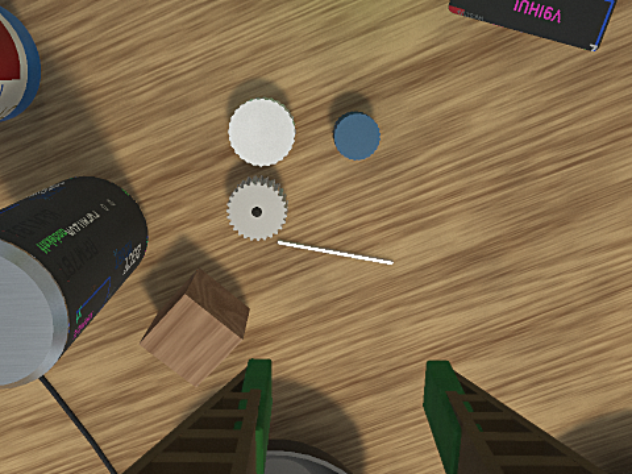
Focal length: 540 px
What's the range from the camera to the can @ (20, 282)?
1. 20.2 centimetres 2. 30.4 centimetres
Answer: 1
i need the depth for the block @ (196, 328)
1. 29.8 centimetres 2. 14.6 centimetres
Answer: 1
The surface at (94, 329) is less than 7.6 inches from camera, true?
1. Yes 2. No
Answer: 2
